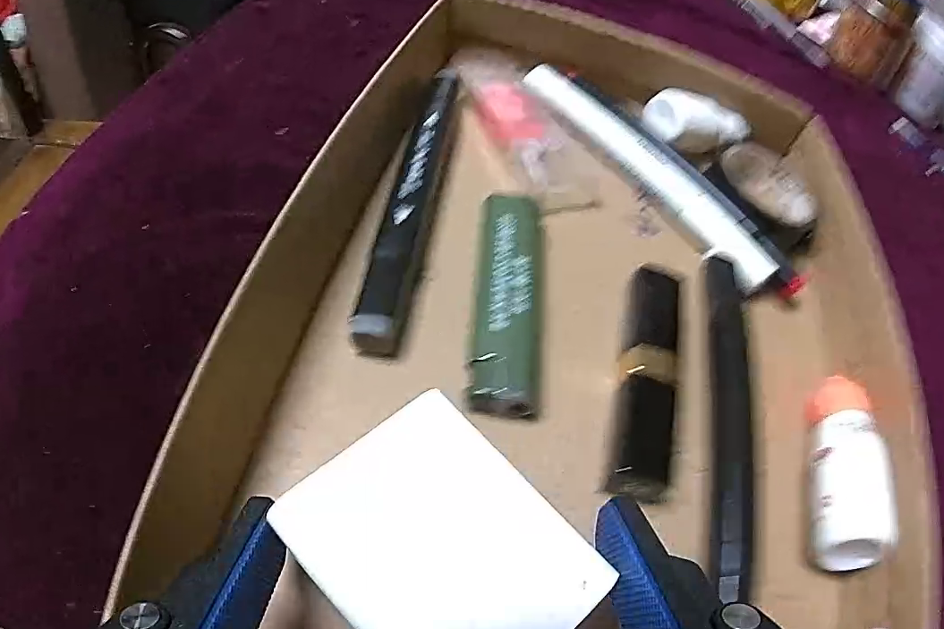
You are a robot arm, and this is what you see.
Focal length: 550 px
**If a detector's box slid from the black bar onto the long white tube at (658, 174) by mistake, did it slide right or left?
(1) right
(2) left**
(1) right

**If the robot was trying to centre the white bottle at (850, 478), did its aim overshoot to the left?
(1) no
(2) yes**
(2) yes

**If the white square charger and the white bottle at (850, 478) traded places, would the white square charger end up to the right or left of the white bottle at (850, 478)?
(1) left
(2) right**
(2) right

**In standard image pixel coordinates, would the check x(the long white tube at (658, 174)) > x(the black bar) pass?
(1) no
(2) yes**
(2) yes

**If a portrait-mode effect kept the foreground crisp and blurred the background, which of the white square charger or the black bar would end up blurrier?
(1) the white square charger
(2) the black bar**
(2) the black bar

